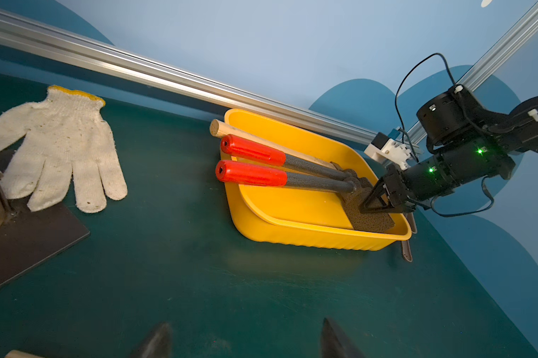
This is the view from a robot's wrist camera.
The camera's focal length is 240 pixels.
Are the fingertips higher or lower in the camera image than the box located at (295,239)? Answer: The fingertips are lower in the camera image.
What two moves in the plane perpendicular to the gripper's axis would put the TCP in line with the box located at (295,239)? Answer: It's 7.3 centimetres to the right and 12.8 centimetres down in the gripper's frame.
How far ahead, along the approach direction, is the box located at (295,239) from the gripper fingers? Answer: 21.1 centimetres from the fingertips.
